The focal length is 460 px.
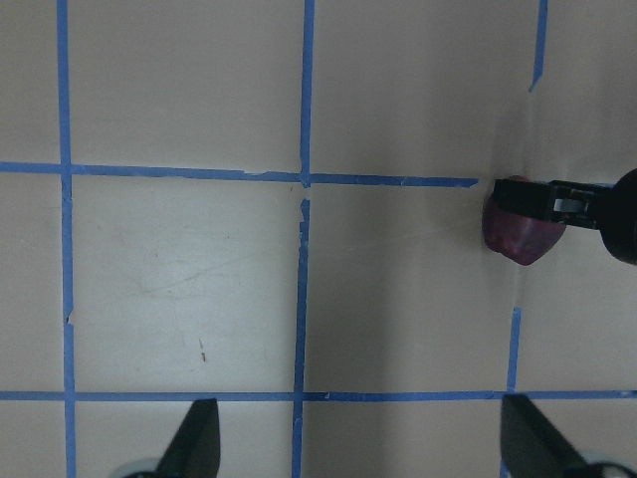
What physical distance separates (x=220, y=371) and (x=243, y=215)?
169mm

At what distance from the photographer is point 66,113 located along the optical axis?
0.453m

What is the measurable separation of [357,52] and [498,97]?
0.155 m

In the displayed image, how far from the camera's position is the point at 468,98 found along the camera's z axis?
0.482 metres

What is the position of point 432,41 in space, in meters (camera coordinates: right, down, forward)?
(0.114, -0.204, 0.472)

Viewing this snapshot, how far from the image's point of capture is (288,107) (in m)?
0.469

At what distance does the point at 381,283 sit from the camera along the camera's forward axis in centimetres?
49.7

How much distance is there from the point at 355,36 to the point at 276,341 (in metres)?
0.326

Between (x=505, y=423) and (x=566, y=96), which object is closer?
(x=505, y=423)

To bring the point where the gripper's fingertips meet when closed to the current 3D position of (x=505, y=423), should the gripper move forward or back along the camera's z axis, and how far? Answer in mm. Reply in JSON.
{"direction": "back", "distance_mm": 19}

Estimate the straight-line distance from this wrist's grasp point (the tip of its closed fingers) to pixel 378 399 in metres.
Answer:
0.374

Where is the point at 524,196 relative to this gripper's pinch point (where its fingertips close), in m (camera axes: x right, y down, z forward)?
(0.160, -0.095, 0.232)

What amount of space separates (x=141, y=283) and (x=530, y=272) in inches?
16.44

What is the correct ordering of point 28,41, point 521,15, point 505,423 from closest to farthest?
1. point 505,423
2. point 28,41
3. point 521,15

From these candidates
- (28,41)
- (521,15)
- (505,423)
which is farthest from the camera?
(521,15)

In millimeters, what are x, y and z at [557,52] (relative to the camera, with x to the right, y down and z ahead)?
(249, -198, 484)

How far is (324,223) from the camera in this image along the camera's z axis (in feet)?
1.591

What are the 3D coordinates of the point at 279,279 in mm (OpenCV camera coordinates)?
(-44, 41, 488)

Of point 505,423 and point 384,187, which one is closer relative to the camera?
point 505,423

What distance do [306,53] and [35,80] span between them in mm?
265

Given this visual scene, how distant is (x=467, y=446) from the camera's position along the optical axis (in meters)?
0.526

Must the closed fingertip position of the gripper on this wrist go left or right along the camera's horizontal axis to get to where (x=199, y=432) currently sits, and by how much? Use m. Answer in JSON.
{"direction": "left", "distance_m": 0.045}

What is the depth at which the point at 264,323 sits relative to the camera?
0.492 metres

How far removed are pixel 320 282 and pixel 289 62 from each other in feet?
0.747

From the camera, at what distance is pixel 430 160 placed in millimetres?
486

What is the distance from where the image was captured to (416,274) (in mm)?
499

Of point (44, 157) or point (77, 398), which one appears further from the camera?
point (77, 398)
